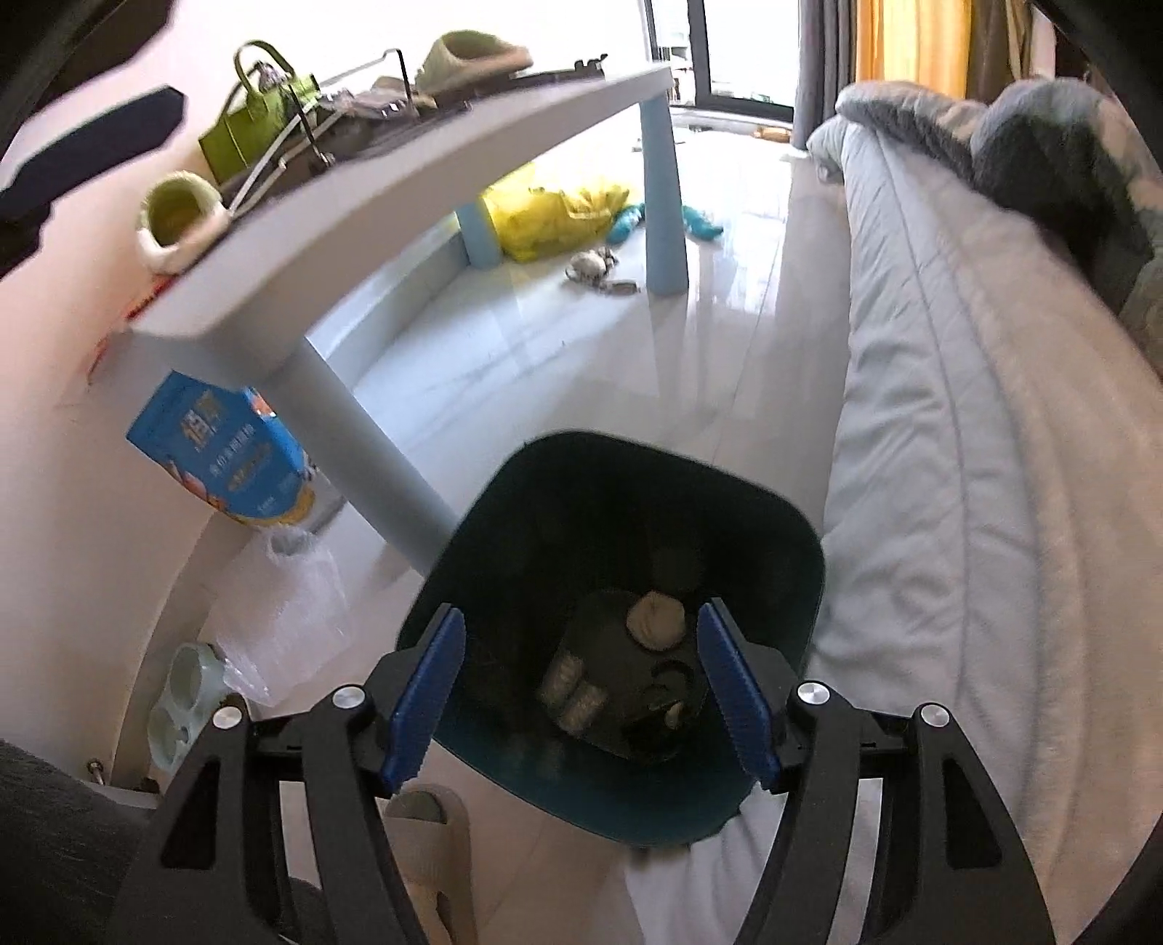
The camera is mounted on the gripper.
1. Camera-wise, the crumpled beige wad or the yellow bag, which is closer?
crumpled beige wad
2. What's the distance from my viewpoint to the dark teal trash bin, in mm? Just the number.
337
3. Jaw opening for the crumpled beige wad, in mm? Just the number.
65
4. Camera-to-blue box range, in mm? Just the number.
470
